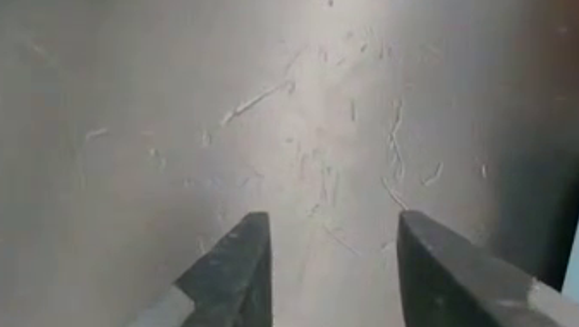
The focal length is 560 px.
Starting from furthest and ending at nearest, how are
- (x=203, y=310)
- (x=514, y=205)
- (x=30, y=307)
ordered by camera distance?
(x=514, y=205) → (x=30, y=307) → (x=203, y=310)

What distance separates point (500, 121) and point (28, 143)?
26.5 cm

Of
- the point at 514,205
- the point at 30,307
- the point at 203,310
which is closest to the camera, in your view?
the point at 203,310

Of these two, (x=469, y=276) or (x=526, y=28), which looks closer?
(x=469, y=276)

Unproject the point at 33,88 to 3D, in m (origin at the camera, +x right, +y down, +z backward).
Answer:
(-0.135, -0.039, -0.289)

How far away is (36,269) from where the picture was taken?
27.9cm

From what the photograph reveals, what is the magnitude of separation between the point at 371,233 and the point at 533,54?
15.0 cm

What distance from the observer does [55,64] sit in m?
0.292

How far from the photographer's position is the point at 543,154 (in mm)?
334

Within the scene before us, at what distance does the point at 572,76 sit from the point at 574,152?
0.154ft

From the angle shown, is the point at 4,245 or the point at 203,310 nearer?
the point at 203,310

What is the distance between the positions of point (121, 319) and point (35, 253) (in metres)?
0.055

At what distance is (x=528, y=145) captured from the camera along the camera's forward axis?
1.092 ft

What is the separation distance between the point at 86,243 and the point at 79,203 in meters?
0.021

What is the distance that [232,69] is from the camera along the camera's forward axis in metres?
0.308

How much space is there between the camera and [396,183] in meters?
0.316

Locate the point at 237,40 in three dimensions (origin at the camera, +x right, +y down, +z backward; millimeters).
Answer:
(-29, -69, -310)

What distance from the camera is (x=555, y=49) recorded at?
344mm

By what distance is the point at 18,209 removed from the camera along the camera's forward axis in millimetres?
281

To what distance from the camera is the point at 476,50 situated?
13.16 inches

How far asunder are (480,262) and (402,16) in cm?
26.8

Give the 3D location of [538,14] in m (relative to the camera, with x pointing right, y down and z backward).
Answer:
(0.154, -0.092, -0.344)

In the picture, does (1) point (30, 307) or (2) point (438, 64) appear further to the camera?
(2) point (438, 64)
